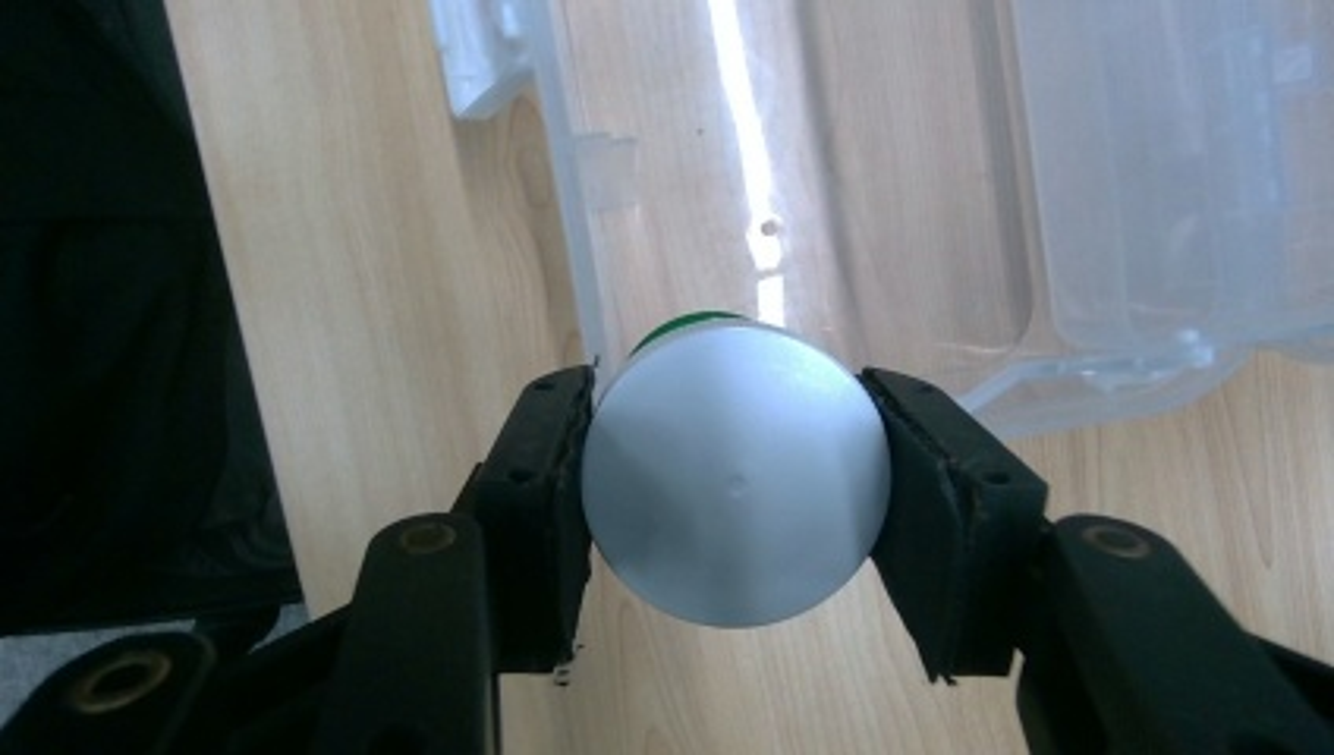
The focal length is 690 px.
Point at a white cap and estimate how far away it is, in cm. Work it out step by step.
Position in the image: (737, 448)
Edges: (600, 409), (870, 544)
Span in the image = √((870 - 600)² + (544 - 409)²) = 302 px
True span ≈ 3.8 cm
Depth = focal length · true span / span in the image = 690 · 3.8 / 302 = 8.7 cm
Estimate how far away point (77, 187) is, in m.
0.30
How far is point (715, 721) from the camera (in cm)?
29.8
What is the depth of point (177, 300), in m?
0.33
